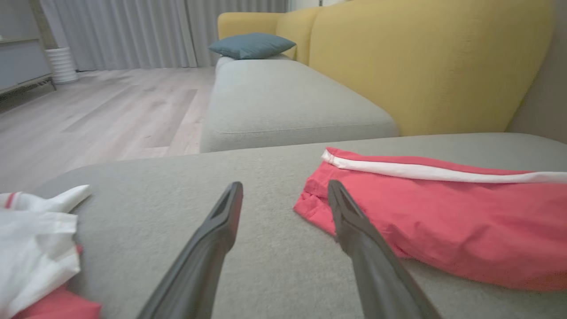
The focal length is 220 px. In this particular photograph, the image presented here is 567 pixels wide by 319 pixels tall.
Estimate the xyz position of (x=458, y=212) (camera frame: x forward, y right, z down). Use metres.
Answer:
(0.199, 0.164, 0.041)

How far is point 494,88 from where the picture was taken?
53.0 centimetres

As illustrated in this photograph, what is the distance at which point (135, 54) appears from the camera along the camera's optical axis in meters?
3.053

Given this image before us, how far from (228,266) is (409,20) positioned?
31.15 inches

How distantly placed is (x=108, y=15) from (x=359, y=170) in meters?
4.044

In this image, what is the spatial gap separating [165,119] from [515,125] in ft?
5.802

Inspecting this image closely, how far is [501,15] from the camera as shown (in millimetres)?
446

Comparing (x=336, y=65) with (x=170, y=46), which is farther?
(x=170, y=46)

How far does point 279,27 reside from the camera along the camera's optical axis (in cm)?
225.4

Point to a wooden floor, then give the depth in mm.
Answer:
(88,120), 1456 mm

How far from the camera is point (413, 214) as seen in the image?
19.4cm

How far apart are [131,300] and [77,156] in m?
1.311

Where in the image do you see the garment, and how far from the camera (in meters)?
(443, 222), 0.186 meters

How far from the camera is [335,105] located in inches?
24.99

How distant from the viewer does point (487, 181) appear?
23.3 centimetres

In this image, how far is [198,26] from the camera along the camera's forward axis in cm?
306.2

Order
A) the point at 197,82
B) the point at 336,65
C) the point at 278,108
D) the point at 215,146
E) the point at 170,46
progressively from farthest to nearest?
the point at 170,46
the point at 197,82
the point at 336,65
the point at 278,108
the point at 215,146

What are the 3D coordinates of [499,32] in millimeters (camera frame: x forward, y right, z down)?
(459, 490, -313)

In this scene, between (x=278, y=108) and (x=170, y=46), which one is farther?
(x=170, y=46)
